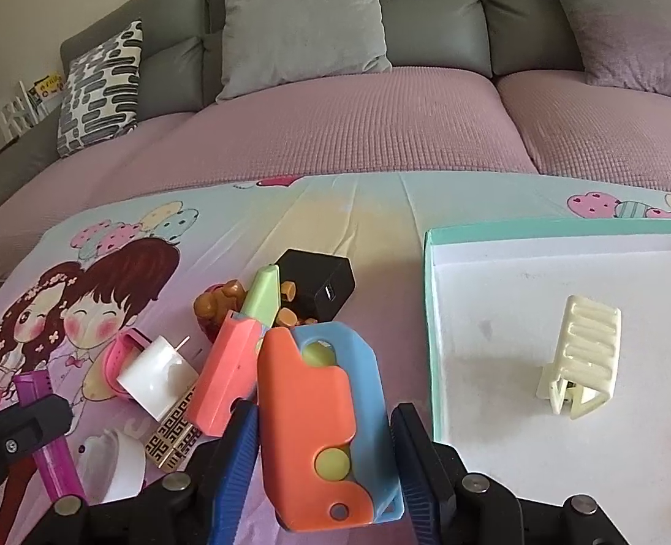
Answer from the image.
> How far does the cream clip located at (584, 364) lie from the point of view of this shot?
13.3 cm.
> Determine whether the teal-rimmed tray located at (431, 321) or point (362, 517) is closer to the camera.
Point (362, 517).
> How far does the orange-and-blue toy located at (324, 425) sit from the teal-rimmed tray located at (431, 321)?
10.9 cm.
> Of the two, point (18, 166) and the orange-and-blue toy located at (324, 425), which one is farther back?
Point (18, 166).
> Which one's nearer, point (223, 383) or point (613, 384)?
Point (613, 384).
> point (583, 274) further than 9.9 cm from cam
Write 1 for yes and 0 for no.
1
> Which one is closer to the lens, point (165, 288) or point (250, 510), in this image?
Point (250, 510).
